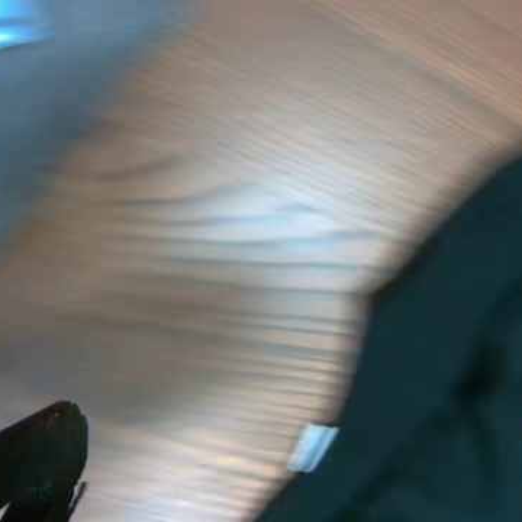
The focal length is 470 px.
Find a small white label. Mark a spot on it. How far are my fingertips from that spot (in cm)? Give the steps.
Where the fingertips would meet: pixel (308, 428), depth ≈ 9.5 cm
Small white label: pixel (318, 435), depth ≈ 24.3 cm
Ahead = object depth − fingertip depth = 24.3 − 9.5 = 14.8 cm
Right of the fingertips ≈ 0.4 cm
Down from the fingertips ≈ 5.6 cm
Distance = √(ahead² + right² + down²) = √(14.8² + 0.4² + 5.6²) = 15.8 cm
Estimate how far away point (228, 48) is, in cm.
21.2
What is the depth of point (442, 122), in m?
0.247
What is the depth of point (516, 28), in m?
0.254
